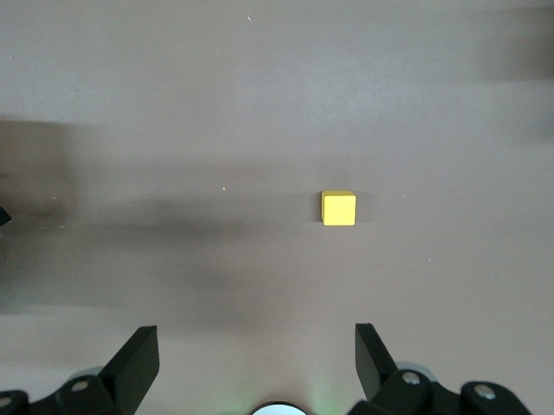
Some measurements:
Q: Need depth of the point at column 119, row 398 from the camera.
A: 11.6 cm.
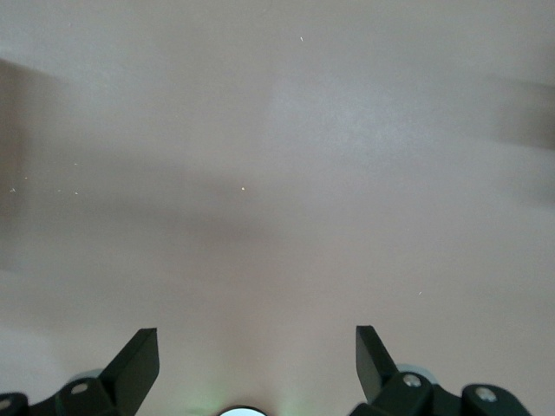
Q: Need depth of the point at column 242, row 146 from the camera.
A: 59.7 cm.
